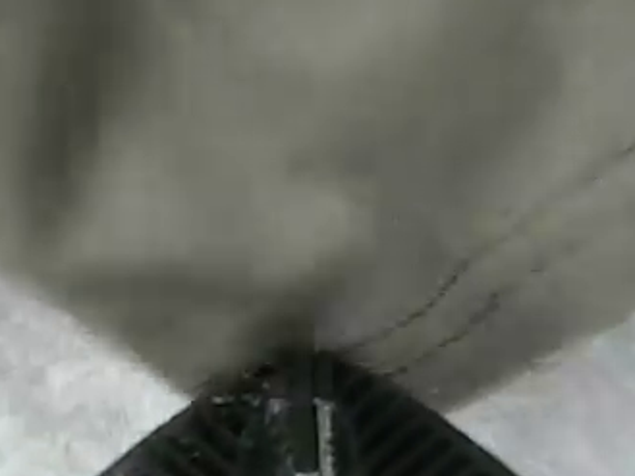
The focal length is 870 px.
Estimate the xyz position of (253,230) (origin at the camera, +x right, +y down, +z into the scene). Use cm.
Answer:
(-1.0, -0.1, 13.6)

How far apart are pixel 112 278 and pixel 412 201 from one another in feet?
0.16

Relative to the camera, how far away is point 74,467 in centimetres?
17.0

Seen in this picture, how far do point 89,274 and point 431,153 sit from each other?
5.8 cm

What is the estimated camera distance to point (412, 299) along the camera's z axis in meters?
0.14

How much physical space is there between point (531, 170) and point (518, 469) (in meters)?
0.06

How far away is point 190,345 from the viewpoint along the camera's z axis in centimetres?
14.7

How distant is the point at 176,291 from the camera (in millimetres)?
142

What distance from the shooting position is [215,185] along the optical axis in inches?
5.25

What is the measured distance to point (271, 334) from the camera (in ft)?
0.47

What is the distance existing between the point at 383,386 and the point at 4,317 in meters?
0.07

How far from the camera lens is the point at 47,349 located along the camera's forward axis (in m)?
0.16

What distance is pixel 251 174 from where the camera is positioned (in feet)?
0.43

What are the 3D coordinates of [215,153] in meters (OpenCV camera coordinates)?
(-0.015, -0.013, 0.131)

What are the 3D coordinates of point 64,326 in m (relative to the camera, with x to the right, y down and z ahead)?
(-0.044, 0.015, 0.154)

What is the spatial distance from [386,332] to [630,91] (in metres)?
0.05

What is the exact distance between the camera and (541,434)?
0.15 metres
